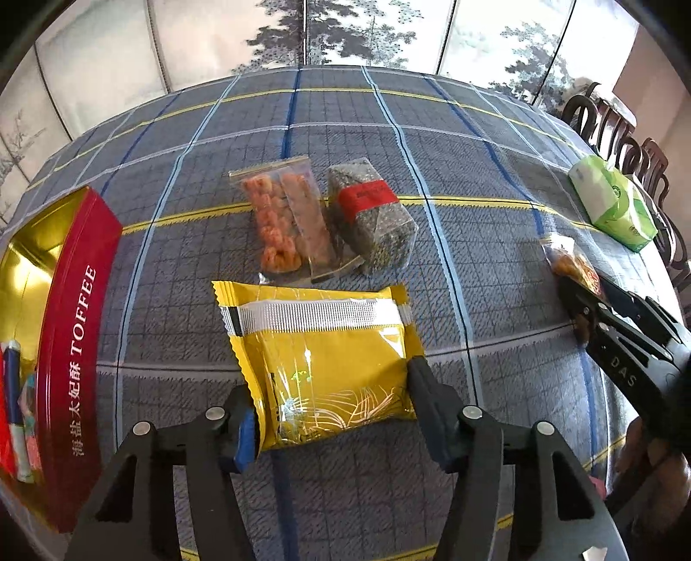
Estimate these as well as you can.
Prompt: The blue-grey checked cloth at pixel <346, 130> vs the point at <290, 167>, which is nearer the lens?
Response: point at <290, 167>

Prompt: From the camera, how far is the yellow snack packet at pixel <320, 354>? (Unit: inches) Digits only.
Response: 3.8

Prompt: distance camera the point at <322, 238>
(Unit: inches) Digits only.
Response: 5.3

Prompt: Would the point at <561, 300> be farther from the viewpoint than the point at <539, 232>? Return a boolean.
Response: false

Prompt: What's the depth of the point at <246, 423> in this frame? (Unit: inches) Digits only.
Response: 2.9

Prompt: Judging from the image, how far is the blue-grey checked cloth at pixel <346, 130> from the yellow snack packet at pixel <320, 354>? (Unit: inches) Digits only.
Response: 8.4

